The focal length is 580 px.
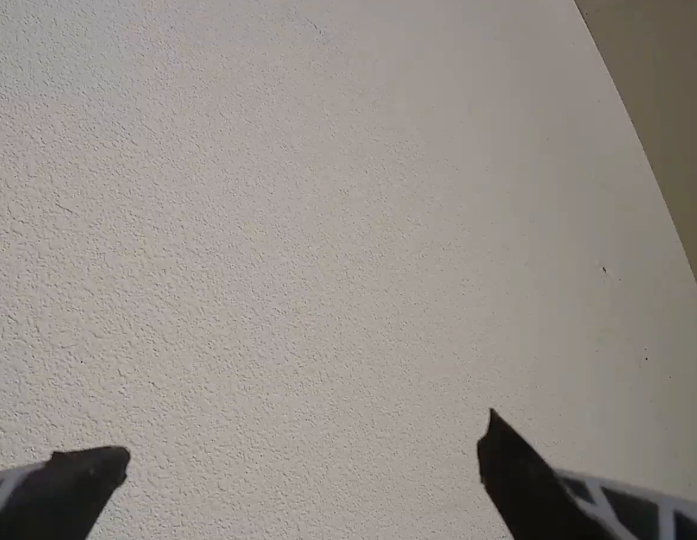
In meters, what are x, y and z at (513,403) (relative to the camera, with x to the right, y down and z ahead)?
(0.199, 0.157, 0.688)

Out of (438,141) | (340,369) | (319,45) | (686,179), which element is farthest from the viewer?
(686,179)

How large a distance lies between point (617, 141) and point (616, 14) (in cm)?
39.9

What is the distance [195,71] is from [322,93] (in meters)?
0.156

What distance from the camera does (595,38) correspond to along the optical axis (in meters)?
1.614

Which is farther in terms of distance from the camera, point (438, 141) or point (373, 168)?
point (438, 141)

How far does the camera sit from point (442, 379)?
0.594 m

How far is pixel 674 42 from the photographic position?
152.0cm

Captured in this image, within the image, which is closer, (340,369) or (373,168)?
(340,369)

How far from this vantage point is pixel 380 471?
487 millimetres

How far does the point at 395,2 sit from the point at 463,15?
215mm

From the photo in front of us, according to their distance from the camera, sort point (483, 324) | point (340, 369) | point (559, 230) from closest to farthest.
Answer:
point (340, 369), point (483, 324), point (559, 230)

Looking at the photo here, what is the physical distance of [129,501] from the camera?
0.322 metres

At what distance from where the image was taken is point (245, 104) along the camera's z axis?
0.500 metres

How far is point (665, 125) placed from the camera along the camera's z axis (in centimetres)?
160.3

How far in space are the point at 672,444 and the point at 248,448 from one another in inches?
41.19

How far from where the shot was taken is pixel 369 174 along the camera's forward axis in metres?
0.606

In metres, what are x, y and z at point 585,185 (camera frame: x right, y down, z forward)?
(0.467, -0.169, 1.146)

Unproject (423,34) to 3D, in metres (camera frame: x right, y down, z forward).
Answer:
(0.107, -0.329, 0.809)

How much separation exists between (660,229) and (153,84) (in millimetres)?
1484

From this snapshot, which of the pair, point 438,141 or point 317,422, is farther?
point 438,141

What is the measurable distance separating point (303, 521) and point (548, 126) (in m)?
0.900

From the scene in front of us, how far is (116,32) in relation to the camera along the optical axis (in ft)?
1.374
